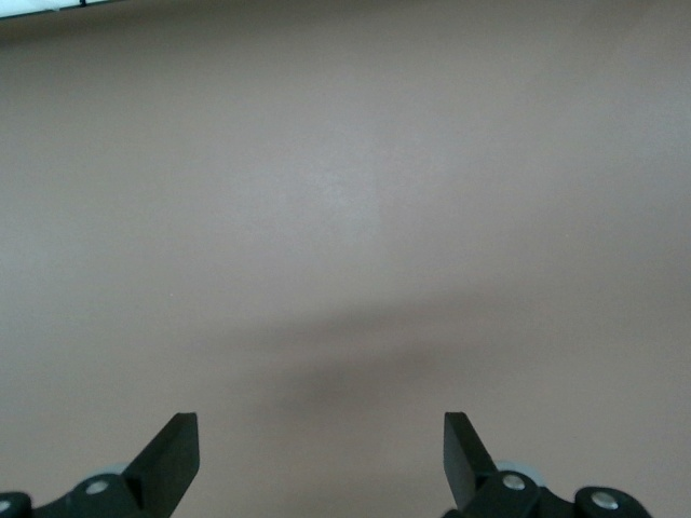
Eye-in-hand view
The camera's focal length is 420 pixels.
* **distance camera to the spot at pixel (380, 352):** 49.8 centimeters
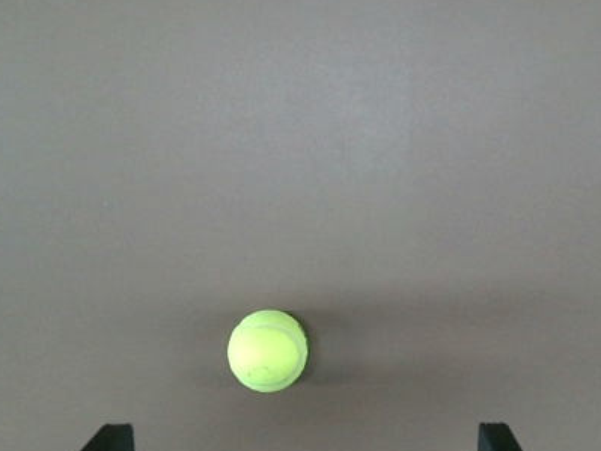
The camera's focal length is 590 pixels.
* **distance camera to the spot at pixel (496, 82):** 45.4 centimeters
